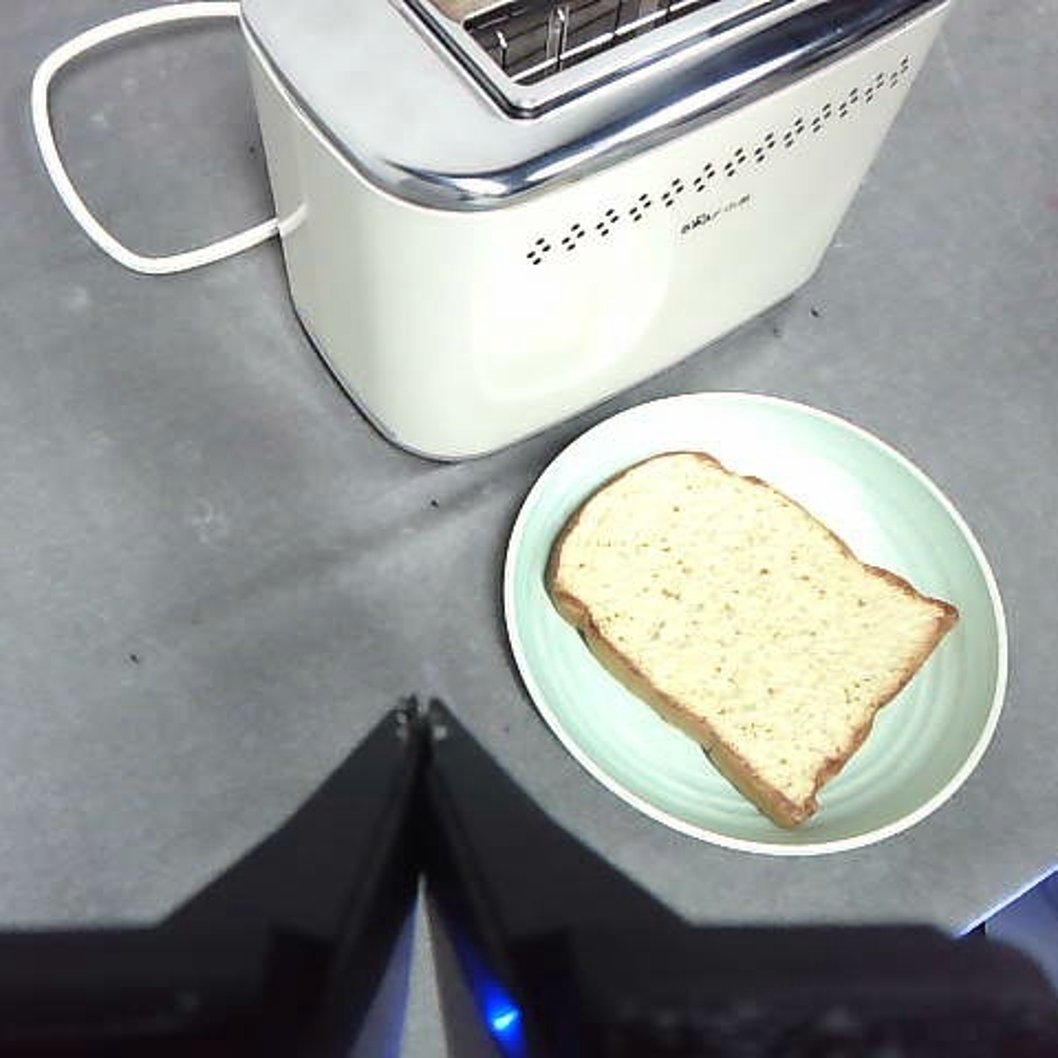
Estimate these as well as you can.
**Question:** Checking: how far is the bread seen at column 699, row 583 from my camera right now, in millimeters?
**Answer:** The camera depth at the bread seen at column 699, row 583 is 411mm.

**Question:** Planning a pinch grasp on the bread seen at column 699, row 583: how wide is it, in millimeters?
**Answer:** The physical width of the bread seen at column 699, row 583 comes out to 139mm.

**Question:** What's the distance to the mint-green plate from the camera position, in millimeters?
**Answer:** The camera sees the mint-green plate at a depth of 452mm.

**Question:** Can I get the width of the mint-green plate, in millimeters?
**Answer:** The width of the mint-green plate is 199mm.

